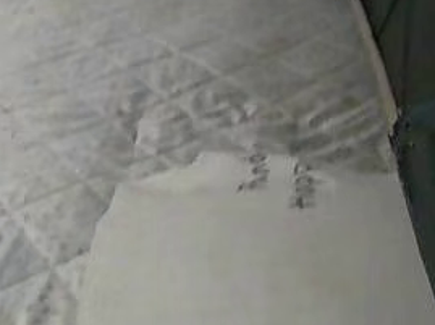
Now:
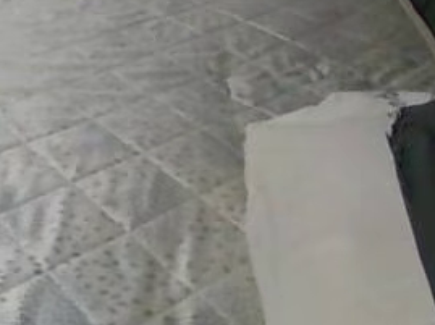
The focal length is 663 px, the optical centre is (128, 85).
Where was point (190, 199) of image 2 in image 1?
[44, 269]
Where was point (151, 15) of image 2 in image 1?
[80, 46]
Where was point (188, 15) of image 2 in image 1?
[119, 46]
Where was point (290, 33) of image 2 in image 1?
[224, 66]
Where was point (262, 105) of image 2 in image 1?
[165, 153]
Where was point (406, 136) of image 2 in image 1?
on the gripper
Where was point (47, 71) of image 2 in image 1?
out of view
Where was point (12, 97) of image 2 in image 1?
out of view
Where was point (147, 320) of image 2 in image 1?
out of view
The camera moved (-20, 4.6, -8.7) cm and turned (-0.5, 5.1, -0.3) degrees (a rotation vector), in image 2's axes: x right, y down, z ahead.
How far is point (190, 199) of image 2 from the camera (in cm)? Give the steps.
Match in image 1: (44, 269)
Lens distortion: small
Corrected for the turn = (44, 269) rotated by (0.5, -5.1, 0.3) degrees = (-17, 265)
Shift in x = -17 - 190 = -207 px
Pixels from centre = -17 - 128 = -145 px
Depth = (focal length · move right - pixels from centre · move ahead) / shift = (663 · (-20) - (-145) · (-8.7)) / (-207) = (-13260 - 1261.5) / (-207) = -14521.5 / (-207) = 70.2 cm
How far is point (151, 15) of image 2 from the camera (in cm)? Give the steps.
Match in image 1: (80, 46)
Lens distortion: small
Corrected for the turn = (80, 46) rotated by (0.5, -5.1, 0.3) degrees = (20, 39)
Shift in x = 20 - 151 = -131 px
Pixels from centre = 20 - 128 = -108 px
Depth = (focal length · move right - pixels from centre · move ahead) / shift = (663 · (-20) - (-108) · (-8.7)) / (-131) = (-13260 - 939.6) / (-131) = -14199.6 / (-131) = 108.4 cm
